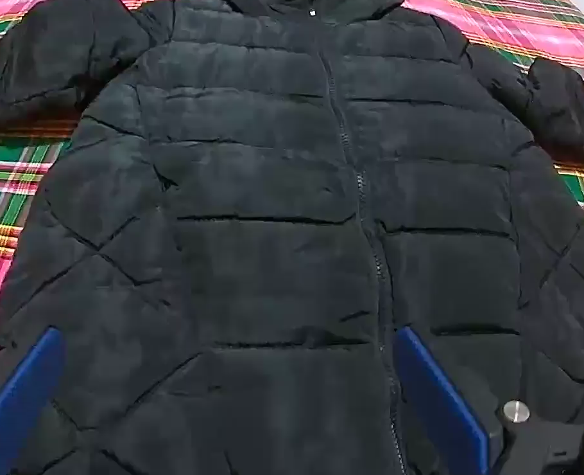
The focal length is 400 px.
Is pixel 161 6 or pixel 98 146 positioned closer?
pixel 98 146

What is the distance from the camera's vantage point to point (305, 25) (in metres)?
0.42

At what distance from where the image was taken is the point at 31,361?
77 mm

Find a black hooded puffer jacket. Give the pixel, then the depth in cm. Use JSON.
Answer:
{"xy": [265, 188], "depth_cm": 28.1}

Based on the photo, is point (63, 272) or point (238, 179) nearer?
point (63, 272)

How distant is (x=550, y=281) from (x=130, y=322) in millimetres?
328

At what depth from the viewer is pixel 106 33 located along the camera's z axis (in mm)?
321

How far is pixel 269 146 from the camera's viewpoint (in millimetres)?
307

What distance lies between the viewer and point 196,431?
0.628 feet

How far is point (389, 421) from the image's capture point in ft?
0.70

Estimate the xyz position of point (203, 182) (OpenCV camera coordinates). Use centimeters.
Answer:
(-6.3, -3.9, 27.5)

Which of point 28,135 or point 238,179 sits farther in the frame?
point 28,135

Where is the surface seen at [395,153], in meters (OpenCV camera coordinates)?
(0.090, -0.070, 0.327)

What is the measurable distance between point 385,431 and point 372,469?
2.4cm

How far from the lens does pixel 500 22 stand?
1.974ft

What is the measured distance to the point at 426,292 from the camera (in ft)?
0.85

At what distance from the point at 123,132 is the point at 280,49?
0.20 meters

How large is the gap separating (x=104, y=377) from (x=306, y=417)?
11.5cm
